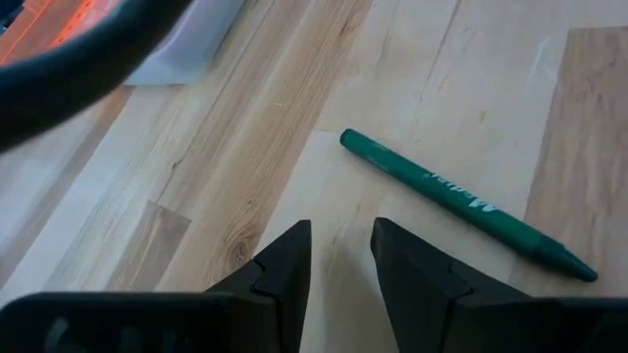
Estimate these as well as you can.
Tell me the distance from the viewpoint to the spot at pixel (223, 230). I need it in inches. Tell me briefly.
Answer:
Looks like 6 in.
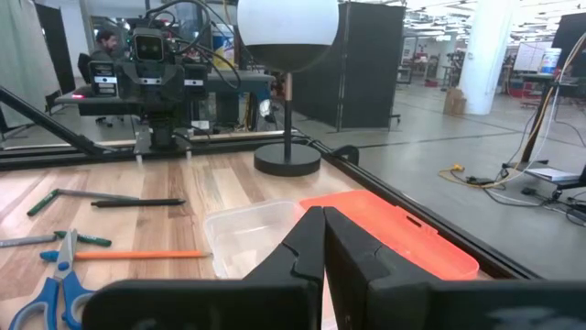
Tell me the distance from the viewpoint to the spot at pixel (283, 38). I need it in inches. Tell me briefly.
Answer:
Looks like 21 in.
